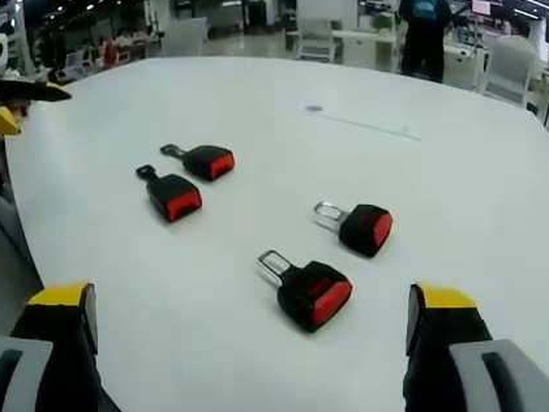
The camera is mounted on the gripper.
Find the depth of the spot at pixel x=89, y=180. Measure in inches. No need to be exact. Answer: Estimated at 16in.
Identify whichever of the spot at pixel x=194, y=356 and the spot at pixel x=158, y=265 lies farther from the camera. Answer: The spot at pixel x=158, y=265 is the more distant one.
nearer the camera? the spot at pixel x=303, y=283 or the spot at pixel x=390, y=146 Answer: That's the spot at pixel x=303, y=283.
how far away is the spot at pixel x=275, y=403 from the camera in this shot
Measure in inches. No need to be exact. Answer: Maybe 7in.
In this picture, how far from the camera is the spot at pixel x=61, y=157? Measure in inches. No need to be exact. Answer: I'd say 19in.
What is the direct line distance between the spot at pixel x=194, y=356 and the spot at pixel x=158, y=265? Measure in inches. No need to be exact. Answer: Best guess: 4in.
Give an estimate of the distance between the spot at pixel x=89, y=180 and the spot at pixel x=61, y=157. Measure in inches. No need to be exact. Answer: Around 7in, point to point.
